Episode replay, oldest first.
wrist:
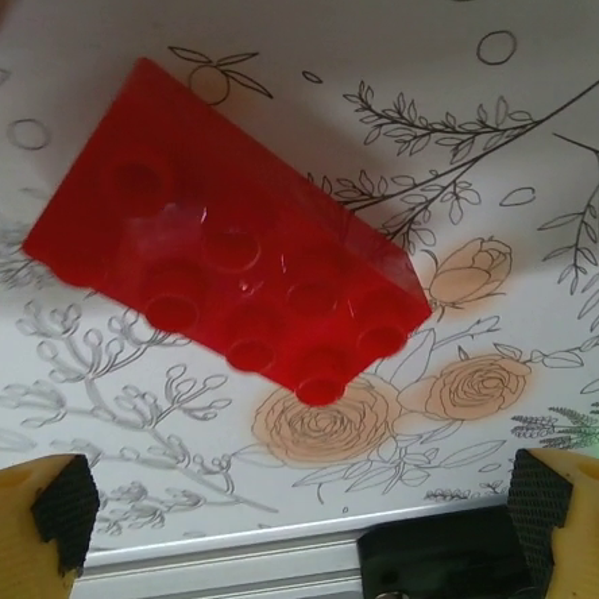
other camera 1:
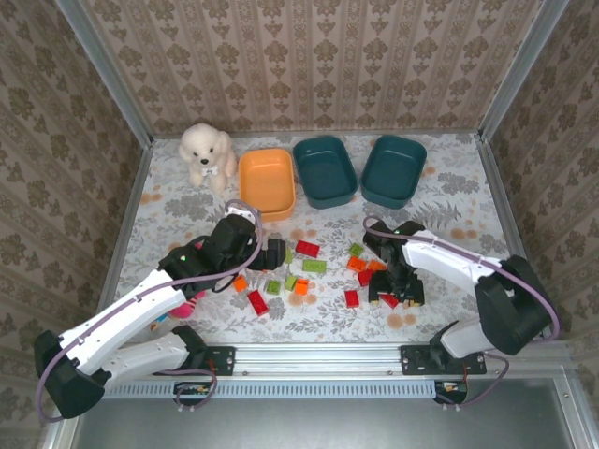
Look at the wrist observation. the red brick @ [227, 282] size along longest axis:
61 mm
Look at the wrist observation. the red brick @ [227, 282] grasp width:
35 mm
